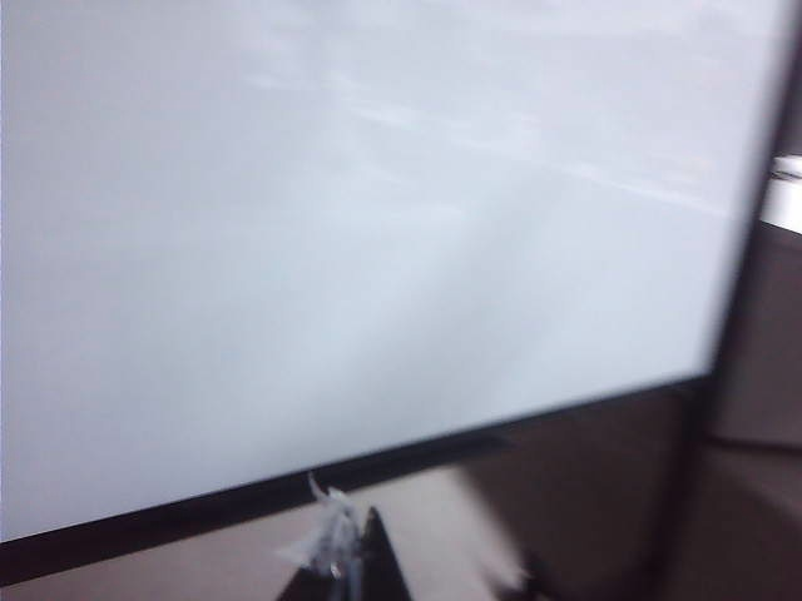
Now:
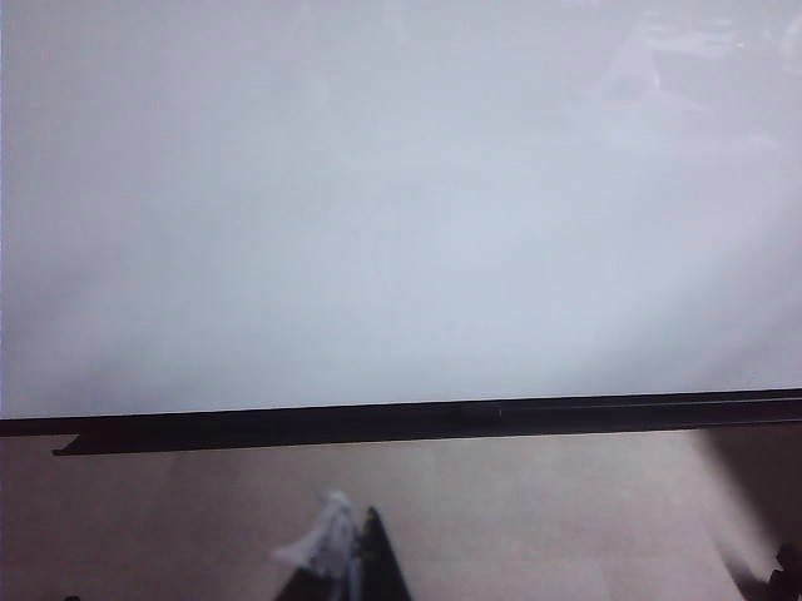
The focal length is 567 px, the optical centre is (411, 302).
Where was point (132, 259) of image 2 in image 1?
out of view
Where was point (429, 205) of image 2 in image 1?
[104, 312]
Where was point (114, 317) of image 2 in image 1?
out of view
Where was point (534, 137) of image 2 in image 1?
[206, 241]
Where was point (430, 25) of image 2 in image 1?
[77, 142]
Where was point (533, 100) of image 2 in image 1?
[198, 209]
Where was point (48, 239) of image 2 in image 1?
out of view
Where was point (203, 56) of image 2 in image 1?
out of view
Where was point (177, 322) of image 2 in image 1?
out of view
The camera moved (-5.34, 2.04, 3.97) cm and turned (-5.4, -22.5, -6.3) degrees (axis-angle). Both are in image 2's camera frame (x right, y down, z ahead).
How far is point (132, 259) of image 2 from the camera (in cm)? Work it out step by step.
Match in image 1: out of view, so can't triangulate
Depth: about 40.3 cm
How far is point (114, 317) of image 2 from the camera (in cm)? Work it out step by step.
Match in image 1: out of view, so can't triangulate
Depth: about 42.5 cm
